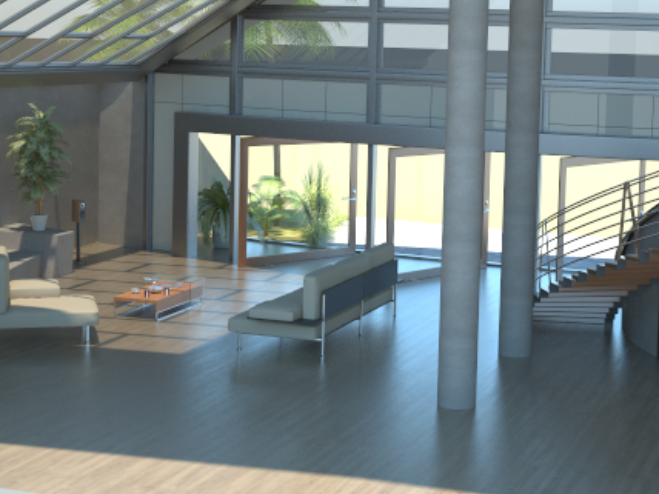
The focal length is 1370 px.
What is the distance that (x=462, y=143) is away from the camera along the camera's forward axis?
12.9 metres

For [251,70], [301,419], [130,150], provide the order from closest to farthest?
[301,419]
[251,70]
[130,150]

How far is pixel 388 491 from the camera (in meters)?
10.9

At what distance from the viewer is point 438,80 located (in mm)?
19418

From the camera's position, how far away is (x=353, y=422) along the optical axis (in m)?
12.8

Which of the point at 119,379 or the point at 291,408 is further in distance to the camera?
the point at 119,379

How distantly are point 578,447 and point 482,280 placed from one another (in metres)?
8.13

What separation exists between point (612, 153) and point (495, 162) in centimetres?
2082

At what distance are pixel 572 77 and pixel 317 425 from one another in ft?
26.2

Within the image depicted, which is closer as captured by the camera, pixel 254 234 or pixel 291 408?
pixel 291 408

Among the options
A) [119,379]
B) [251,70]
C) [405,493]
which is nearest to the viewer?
[405,493]

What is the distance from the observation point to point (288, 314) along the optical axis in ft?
49.4

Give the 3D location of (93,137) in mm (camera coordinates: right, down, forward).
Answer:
(-3844, -1796, 22589)

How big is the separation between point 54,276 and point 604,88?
8175 mm

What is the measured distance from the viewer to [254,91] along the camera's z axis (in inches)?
825

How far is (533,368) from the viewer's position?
14886 mm

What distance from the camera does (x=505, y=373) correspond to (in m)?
14.7

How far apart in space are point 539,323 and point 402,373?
10.4ft

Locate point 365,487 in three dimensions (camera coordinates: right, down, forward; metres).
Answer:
(0.30, 1.90, 11.01)

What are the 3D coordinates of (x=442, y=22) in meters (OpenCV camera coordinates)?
(1.62, -3.21, 19.32)

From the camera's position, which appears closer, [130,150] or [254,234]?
[254,234]

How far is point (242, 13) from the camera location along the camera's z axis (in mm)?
20841

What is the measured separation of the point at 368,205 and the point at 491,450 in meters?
8.57
